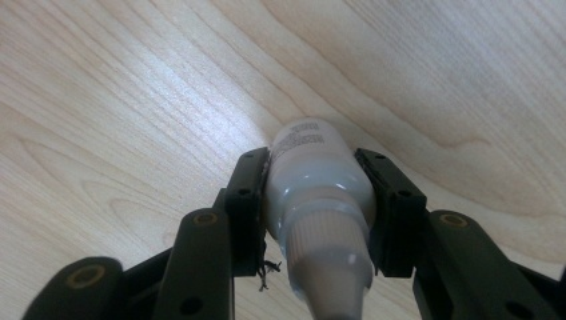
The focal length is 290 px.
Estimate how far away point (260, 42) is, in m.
0.110
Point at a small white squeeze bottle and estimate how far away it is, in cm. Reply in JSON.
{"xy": [319, 206], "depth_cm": 7.0}
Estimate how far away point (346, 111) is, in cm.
11.8
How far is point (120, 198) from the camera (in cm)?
13.7
